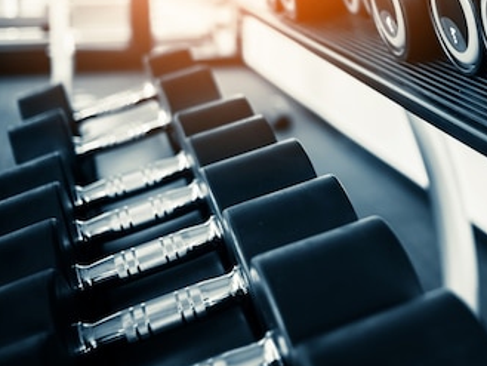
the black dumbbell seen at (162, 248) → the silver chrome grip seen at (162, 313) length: 11.2 cm
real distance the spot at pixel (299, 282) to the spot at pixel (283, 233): 10.3 cm
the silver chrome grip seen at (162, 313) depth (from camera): 86.6 cm
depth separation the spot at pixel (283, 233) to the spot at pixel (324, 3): 30.5 cm
